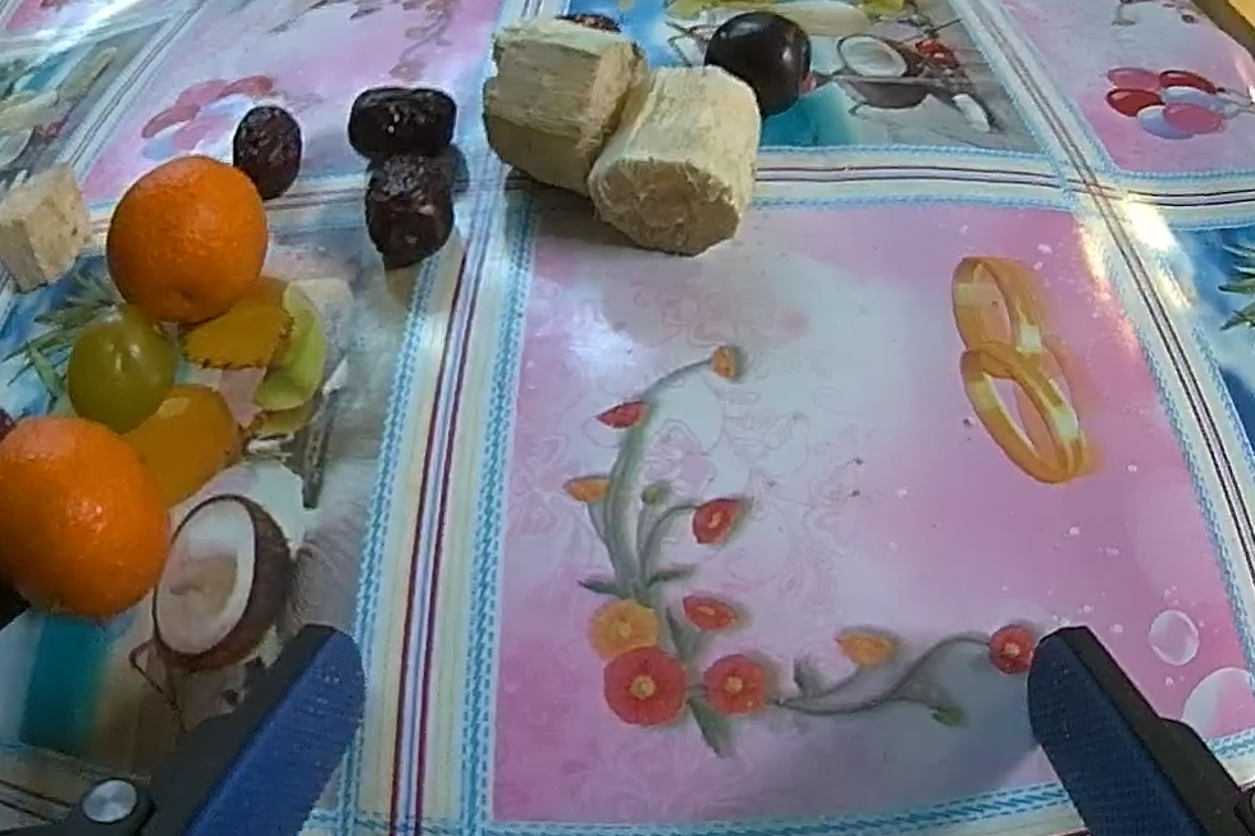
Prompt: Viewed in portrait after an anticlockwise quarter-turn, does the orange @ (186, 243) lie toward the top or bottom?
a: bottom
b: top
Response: a: bottom

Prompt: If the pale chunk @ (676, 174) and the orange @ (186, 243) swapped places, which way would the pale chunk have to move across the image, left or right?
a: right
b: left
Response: b: left

